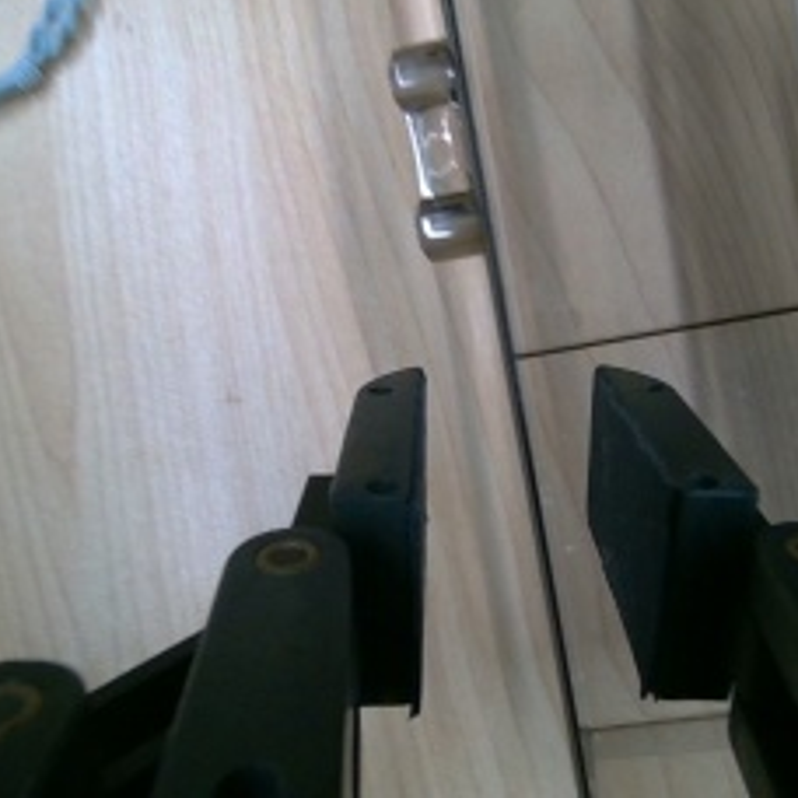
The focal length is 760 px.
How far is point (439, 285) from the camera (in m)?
0.164
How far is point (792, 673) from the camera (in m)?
0.063
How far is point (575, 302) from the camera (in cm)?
16.5
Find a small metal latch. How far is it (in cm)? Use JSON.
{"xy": [425, 68], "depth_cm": 12.4}
